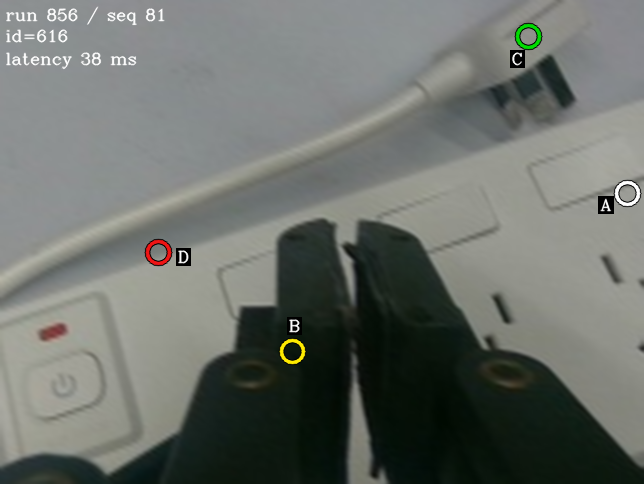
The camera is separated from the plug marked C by 0.176 meters.
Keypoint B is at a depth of 0.076 meters.
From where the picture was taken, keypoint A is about 0.173 meters away.
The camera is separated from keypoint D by 0.190 meters.
